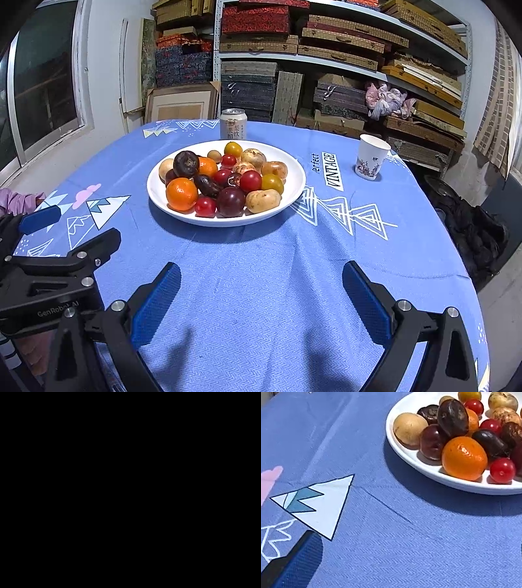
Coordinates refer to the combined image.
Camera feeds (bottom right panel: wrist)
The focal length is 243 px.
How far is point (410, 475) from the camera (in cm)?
27.7
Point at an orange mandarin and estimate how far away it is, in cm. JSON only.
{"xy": [463, 458], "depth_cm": 23.0}
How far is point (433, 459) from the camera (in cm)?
27.8
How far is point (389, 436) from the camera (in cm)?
27.5
